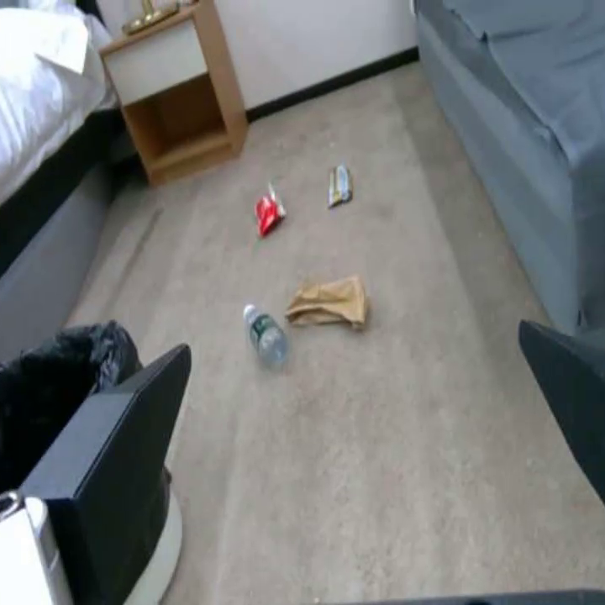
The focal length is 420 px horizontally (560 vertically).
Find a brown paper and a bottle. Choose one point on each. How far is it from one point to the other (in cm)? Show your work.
Brown paper: pixel (339, 301), depth: about 85.9 cm
Bottle: pixel (269, 339), depth: about 82.2 cm
Offset across the image: about 15.0 cm
Depth offset = 85.9 - 82.2 = 3.7 cm
Straight-line distance = sqrt(offset across the image^2 + depth offset^2) = sqrt(15.0^2 + 3.7^2) = 15.4 cm
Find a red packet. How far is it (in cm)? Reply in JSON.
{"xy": [269, 208], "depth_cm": 122.7}
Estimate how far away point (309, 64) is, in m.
1.87
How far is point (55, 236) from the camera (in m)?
1.27
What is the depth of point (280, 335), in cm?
83.8
